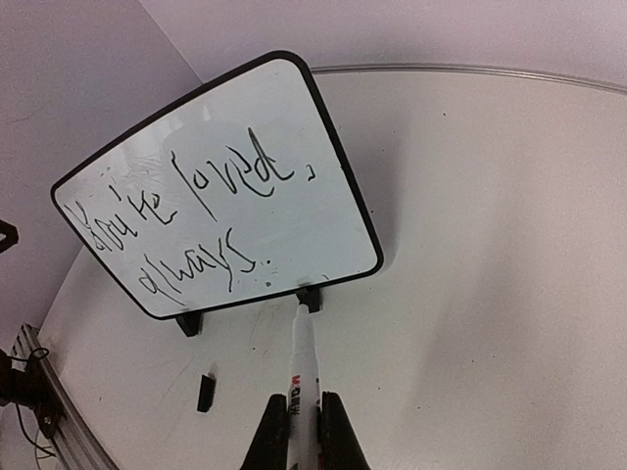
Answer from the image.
Looking at point column 547, row 245 and point column 363, row 73, what sits nearer the lens is point column 547, row 245.
The camera sees point column 343, row 270 at a depth of three hundred thirteen millimetres.
From the look of it, point column 328, row 383 is two hundred ninety-five millimetres from the camera.
Relative to the camera, point column 396, row 337 sits at a depth of two hundred ninety-two millimetres.
The estimated depth of point column 582, row 103 from the camera is three hundred seventeen millimetres.
The straight-line distance between point column 328, row 383 and point column 396, row 337 is seventy-six millimetres.
